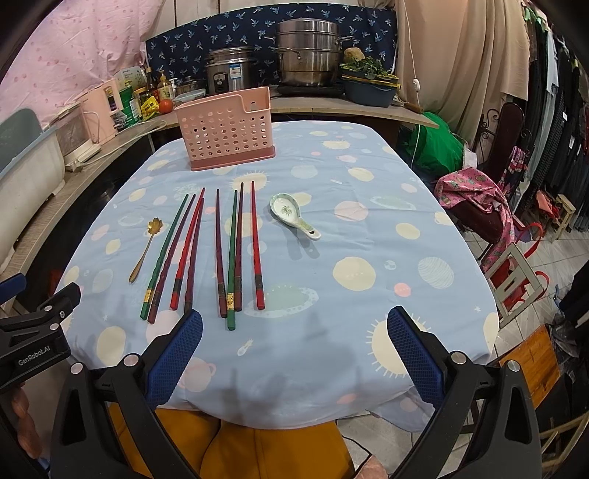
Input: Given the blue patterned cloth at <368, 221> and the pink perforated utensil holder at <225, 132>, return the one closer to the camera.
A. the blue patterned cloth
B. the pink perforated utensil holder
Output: A
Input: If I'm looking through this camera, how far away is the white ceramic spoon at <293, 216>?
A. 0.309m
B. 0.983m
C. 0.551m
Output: A
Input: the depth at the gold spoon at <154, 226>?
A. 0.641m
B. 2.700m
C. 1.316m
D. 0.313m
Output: D
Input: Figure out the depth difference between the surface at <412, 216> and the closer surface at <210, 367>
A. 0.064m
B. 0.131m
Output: B
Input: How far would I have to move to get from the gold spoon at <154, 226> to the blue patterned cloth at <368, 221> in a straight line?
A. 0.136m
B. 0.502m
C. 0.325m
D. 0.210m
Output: C
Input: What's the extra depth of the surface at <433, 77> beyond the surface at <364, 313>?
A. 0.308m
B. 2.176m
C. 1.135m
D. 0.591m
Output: D
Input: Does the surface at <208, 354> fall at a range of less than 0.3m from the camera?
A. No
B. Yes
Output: B
